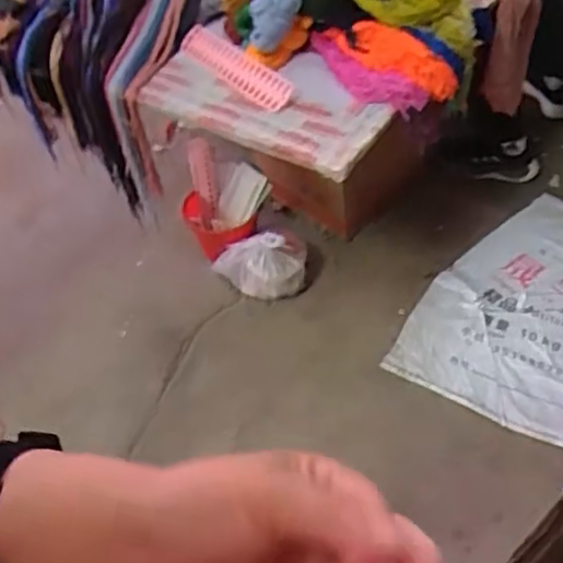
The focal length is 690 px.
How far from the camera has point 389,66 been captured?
3.934 ft

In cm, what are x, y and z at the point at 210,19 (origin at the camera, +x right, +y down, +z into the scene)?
(-13.8, -51.3, 137.0)

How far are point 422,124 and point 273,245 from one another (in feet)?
1.644

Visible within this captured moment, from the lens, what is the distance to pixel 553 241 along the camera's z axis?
1700 millimetres

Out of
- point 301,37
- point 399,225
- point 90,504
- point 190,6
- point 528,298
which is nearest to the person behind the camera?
point 90,504

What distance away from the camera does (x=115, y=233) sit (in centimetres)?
189.4

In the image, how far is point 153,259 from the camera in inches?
72.05

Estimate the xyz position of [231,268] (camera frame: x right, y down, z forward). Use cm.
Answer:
(-12.4, -3.2, 172.8)

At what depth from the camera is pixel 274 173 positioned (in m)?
1.896

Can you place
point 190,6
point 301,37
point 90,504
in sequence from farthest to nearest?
point 190,6 → point 301,37 → point 90,504

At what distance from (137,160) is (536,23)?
0.950 meters

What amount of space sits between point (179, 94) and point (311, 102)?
22.9cm

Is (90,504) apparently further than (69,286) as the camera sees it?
No

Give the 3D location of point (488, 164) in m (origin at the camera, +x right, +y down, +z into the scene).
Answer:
(0.574, -0.325, 1.911)

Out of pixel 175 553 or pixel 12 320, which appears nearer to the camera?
pixel 175 553

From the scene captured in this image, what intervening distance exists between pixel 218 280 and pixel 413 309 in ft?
1.626

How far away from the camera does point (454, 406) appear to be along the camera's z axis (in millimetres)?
1450

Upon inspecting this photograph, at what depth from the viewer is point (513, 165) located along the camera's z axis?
6.232 feet

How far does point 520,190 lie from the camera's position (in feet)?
6.314

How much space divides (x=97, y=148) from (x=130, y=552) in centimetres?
124.9

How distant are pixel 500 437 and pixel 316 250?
73.0 cm

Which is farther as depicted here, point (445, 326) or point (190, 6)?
point (445, 326)

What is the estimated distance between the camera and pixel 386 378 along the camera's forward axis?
154.2 centimetres
